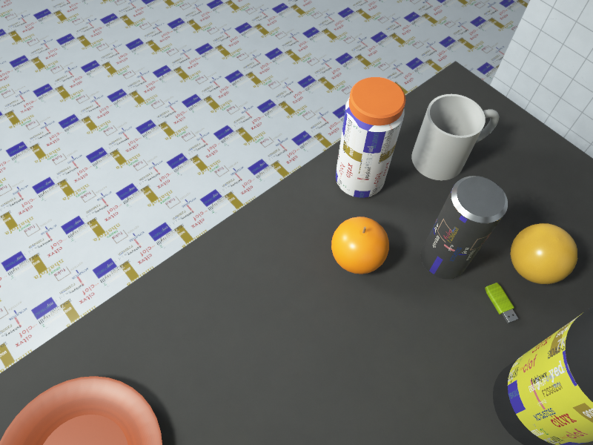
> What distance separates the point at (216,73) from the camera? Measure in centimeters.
roughly 161.4 centimeters
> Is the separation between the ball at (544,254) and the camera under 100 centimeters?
yes
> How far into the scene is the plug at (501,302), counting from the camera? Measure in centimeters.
roughly 56.3 centimeters
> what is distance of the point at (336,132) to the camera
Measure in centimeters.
roughly 150.3 centimeters
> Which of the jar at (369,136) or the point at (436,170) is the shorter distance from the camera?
the jar at (369,136)
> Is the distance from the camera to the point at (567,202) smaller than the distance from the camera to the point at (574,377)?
no
